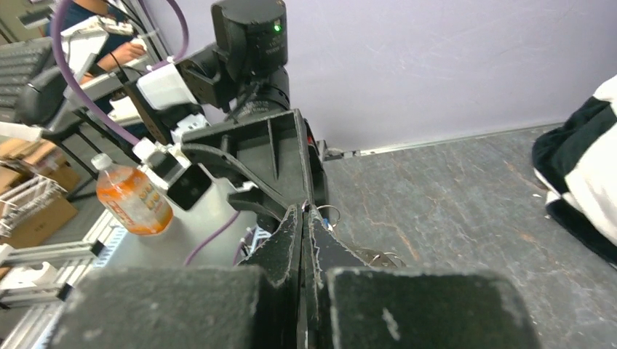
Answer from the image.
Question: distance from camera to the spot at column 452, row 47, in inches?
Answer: 25.1

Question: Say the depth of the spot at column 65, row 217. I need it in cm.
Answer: 228.1

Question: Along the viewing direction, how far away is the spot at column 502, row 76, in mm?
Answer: 665

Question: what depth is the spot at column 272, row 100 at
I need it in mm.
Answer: 291

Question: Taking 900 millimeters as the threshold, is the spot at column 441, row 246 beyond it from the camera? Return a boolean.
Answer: False

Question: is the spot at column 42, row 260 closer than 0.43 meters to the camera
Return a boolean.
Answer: False

